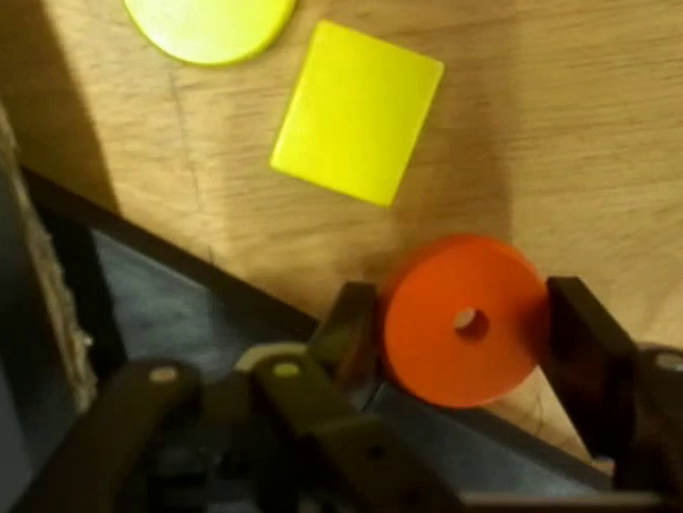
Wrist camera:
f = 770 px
Input: Check if the surface at x=210, y=241 is closer to camera than the surface at x=446, y=255.
A) No B) Yes
Output: A
Input: Which is closer: the orange disc at x=424, y=336, the surface at x=293, y=364?
A) the surface at x=293, y=364 B) the orange disc at x=424, y=336
Output: A
Input: Camera-to-yellow cube at x=357, y=113 range?
A) 34 cm B) 7 cm C) 16 cm D) 3 cm
Output: C
Input: farther from camera: the surface at x=442, y=490 or the surface at x=636, y=434?
A) the surface at x=636, y=434 B) the surface at x=442, y=490
Output: A
Input: distance camera the surface at x=205, y=304
A) 17 cm B) 12 cm
Output: A
Input: Estimate the distance from the camera to the surface at x=26, y=90.
A) 17 cm B) 32 cm
Output: A
